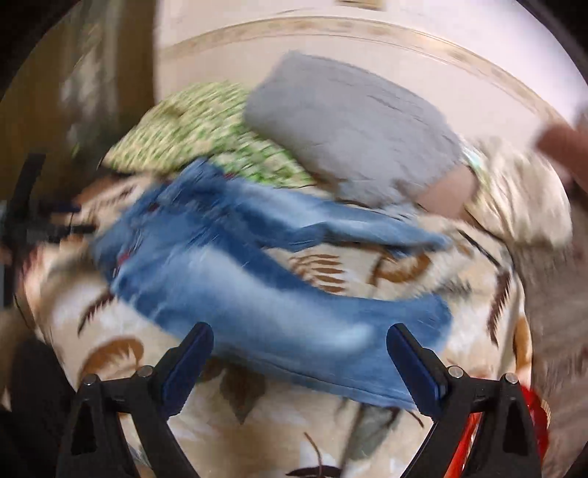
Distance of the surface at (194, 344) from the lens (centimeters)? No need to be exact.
Around 8 cm.
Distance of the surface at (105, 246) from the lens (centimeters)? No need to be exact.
Around 30 cm.
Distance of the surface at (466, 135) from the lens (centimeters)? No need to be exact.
Around 59 cm.
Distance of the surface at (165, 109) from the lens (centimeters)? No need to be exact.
Around 57 cm.
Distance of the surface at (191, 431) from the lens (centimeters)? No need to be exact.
Around 16 cm.
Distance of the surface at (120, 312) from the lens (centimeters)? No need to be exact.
Around 24 cm.
